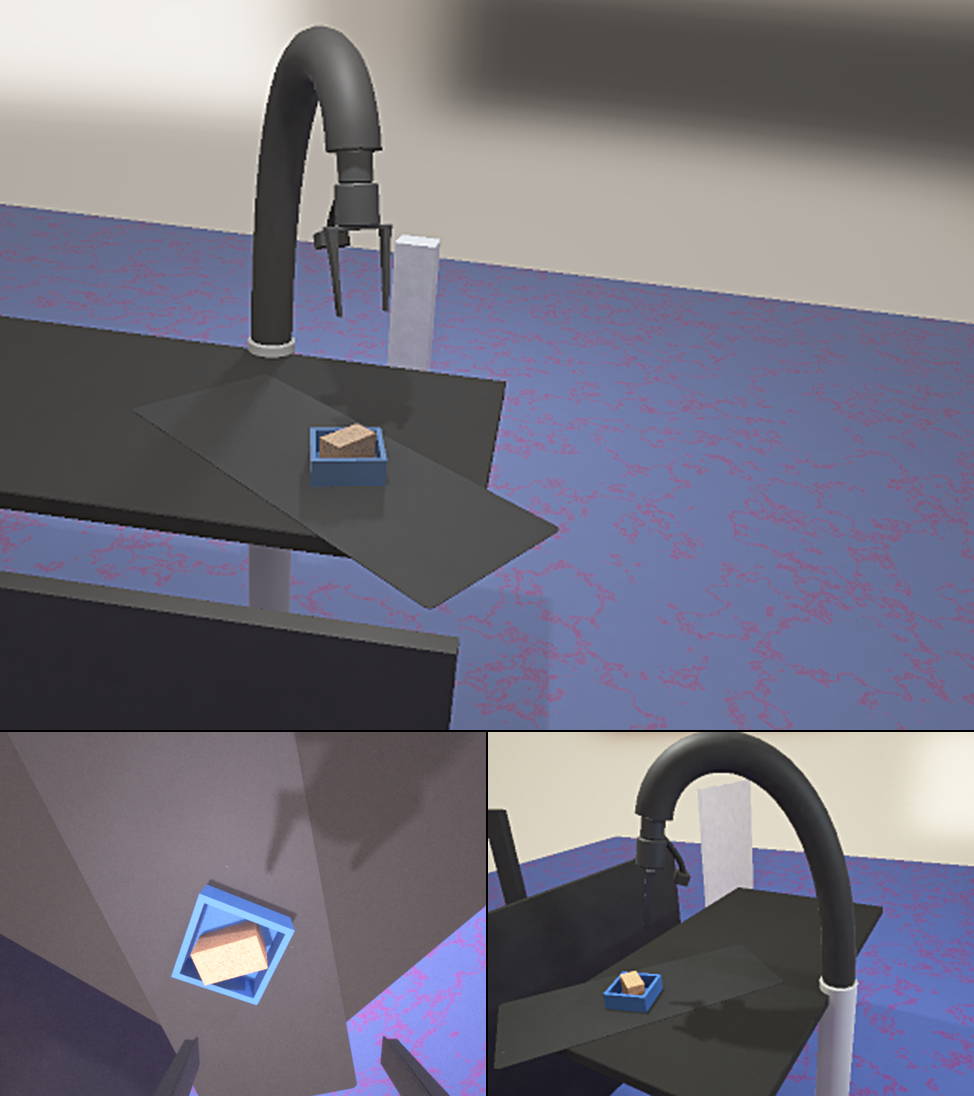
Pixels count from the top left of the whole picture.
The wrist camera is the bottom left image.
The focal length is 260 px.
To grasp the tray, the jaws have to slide left.
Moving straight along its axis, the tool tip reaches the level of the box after 16.6 cm.
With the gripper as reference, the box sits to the left.
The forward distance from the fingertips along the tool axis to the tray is 21.4 cm.
